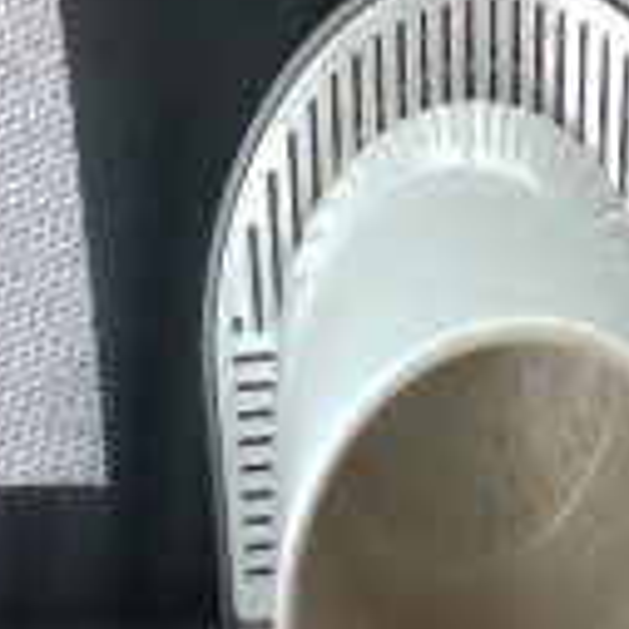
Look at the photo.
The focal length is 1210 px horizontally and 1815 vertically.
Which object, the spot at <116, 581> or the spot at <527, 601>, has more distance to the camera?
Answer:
The spot at <116, 581>
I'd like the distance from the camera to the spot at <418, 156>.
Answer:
~12 inches
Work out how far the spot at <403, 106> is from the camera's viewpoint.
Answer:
~12 inches
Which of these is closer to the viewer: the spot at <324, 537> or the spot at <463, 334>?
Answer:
The spot at <463, 334>
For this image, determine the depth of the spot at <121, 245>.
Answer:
~14 inches
